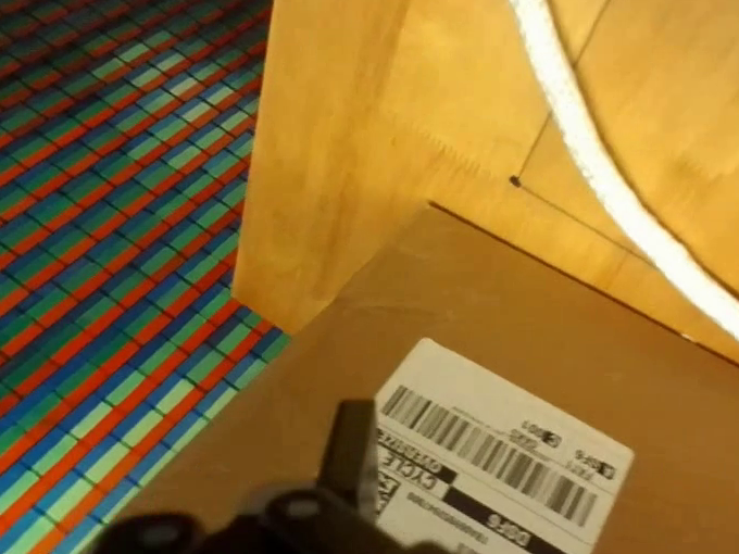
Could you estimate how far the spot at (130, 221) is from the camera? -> 0.91 m or so.
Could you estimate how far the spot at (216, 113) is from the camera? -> 1.04 m or so.
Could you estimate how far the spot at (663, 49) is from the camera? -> 0.30 m or so.
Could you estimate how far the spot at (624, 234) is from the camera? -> 0.36 m or so.
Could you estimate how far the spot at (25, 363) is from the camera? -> 0.79 m or so.
